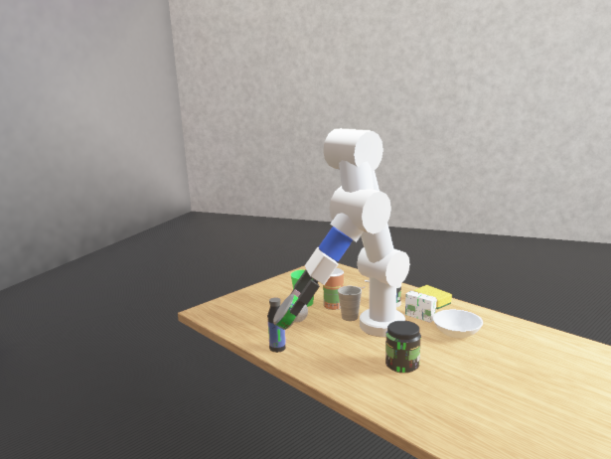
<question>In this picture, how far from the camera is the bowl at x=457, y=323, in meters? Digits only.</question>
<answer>1.46</answer>
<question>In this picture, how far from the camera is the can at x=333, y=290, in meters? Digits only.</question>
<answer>1.57</answer>
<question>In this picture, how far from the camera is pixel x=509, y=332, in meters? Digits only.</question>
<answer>1.42</answer>
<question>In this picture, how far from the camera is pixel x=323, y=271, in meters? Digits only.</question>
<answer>1.15</answer>
